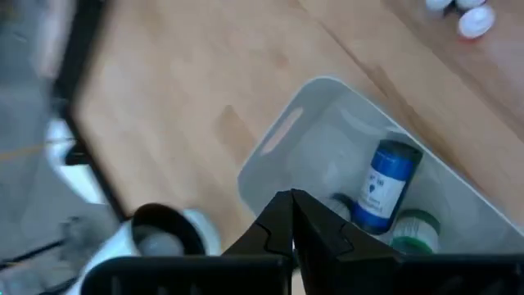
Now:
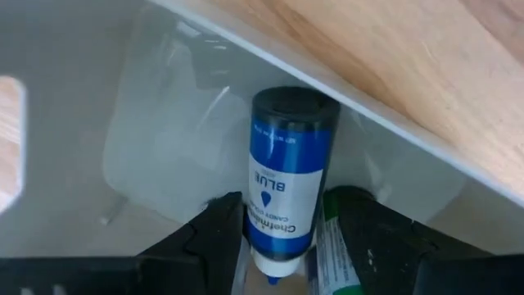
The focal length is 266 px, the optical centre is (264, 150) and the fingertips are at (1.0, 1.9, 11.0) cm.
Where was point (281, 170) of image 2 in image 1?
[384, 174]
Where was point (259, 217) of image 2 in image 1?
[365, 199]
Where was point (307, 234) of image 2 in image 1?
[388, 219]
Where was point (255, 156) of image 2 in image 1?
[373, 166]
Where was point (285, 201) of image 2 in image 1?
[381, 192]
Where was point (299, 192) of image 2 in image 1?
[390, 189]
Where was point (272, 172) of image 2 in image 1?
[379, 174]
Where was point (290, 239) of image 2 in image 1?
[378, 218]
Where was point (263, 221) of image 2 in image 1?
[366, 202]
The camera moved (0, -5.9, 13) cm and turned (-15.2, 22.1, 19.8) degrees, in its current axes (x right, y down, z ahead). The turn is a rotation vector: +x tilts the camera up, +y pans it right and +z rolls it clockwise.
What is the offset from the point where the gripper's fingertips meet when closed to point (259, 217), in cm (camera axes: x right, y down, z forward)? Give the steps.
Same point in image 1: (365, 199)
Lens distortion: small
With the camera's turn undone = (365, 199) rotated by (15.2, -22.1, -19.8) degrees = (257, 110)
Parallax in y = 110 − 217 = -107 px
Pixels from centre = 110 − 150 = -40 px
Depth = (focal length × move down − pixels from centre × move ahead) ÷ parallax = (266 × (-5.9) − (-40) × 13) ÷ (-107) = (-1569.4 − (-520)) ÷ (-107) = -1049.4 ÷ (-107) = 9.8 cm
Right of the camera = (x − centre x) × depth ÷ focal length = (259 − 264) × 9.8 ÷ 266 = -0.2 cm
Down from the camera = (y − centre y) × depth ÷ focal length = (217 − 150) × 9.8 ÷ 266 = 2.5 cm
Offset = (right, down, depth) − fingertips = (-0.2, 2.5, 9.8) − (1.0, 1.9, 11.0) = (-1.2, 0.6, -1.2) cm
Between the fingers? yes
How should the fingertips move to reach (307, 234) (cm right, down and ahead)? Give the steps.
Same point in image 1: (388, 219)
Lens distortion: small
With the camera's turn undone = (388, 219) rotated by (15.2, -22.1, -19.8) degrees = (280, 120)
Parallax in y = 120 − 234 = -114 px
Pixels from centre = 120 − 150 = -30 px
Depth = (focal length × move down − pixels from centre × move ahead) ÷ parallax = (266 × (-5.9) − (-30) × 13) ÷ (-114) = (-1569.4 − (-390)) ÷ (-114) = -1179.4 ÷ (-114) = 10.3 cm
Right of the camera = (x − centre x) × depth ÷ focal length = (307 − 264) × 10.3 ÷ 266 = 1.7 cm
Down from the camera = (y − centre y) × depth ÷ focal length = (234 − 150) × 10.3 ÷ 266 = 3.3 cm
Offset = (right, down, depth) − fingertips = (1.7, 3.3, 10.3) − (1.0, 1.9, 11.0) = (0.7, 1.4, -0.7) cm
Between the fingers? maybe
